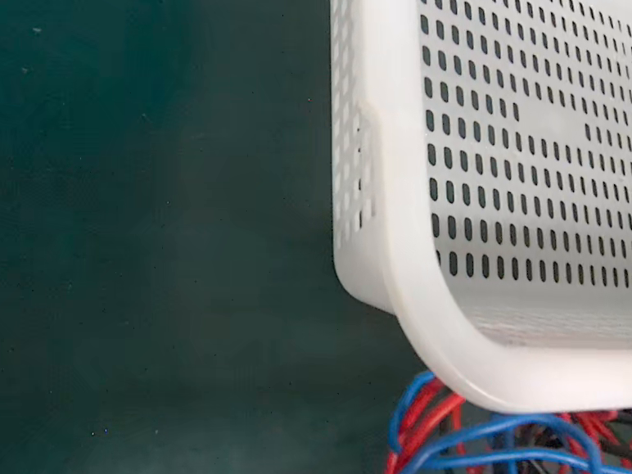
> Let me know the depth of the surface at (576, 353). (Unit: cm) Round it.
It's roughly 13cm from the lens.
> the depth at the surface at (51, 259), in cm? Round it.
I'd estimate 19cm.
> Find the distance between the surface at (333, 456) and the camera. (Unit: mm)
Somewhere near 209mm.
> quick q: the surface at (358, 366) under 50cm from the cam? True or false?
True
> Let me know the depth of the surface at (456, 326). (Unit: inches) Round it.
It's about 5in away.
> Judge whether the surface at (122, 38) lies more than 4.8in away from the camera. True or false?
True
